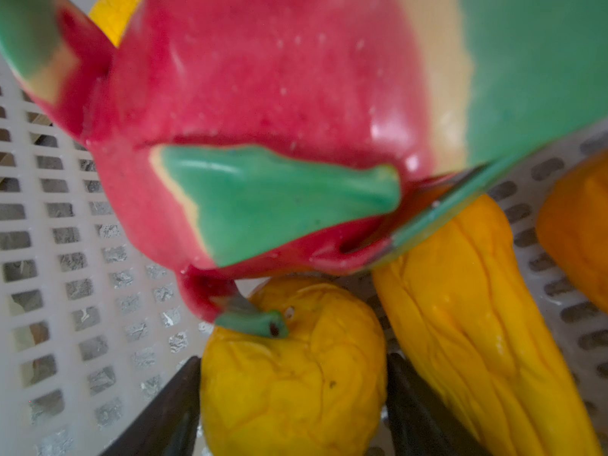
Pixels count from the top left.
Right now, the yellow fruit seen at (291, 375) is 1.1 inches from the gripper tips.
